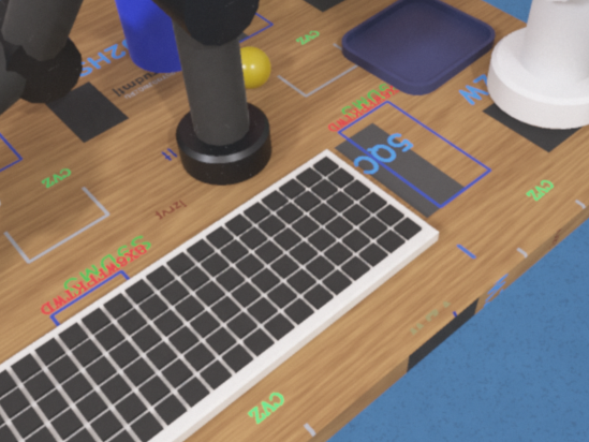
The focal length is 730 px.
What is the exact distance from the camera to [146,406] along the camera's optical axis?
1.585 ft

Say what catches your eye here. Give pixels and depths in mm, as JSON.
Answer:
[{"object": "keyboard", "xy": [180, 342], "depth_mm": 511}, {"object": "tray", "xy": [417, 43], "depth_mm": 744}, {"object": "ball", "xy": [254, 67], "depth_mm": 685}]

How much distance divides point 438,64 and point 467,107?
0.07m

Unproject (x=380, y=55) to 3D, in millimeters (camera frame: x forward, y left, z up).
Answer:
(734, -86, 167)

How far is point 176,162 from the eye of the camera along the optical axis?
0.65 m

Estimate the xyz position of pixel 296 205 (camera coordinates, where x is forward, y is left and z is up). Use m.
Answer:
(0.594, -0.002, 0.013)

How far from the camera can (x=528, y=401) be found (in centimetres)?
140.7

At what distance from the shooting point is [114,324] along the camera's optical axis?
1.717 feet

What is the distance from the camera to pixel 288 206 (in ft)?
1.93

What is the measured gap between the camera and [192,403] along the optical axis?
47.9 cm

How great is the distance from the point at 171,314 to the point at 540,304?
1.20 metres

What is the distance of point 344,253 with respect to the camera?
55.5 cm

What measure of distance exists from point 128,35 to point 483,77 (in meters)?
0.35

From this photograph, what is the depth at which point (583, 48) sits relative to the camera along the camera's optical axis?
0.62 metres

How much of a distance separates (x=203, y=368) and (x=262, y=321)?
5.4cm
